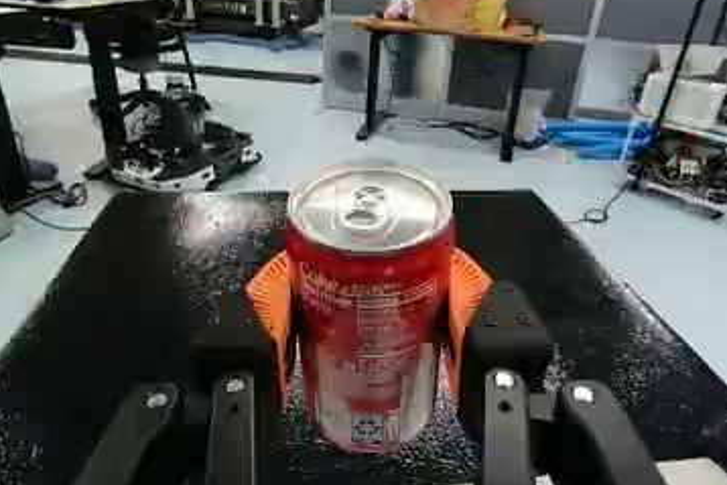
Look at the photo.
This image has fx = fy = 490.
Width across the can, please. Answer: 4.7 cm.
depth of the can Answer: 16.0 cm.
I need the length of the can. Answer: 11.3 cm.
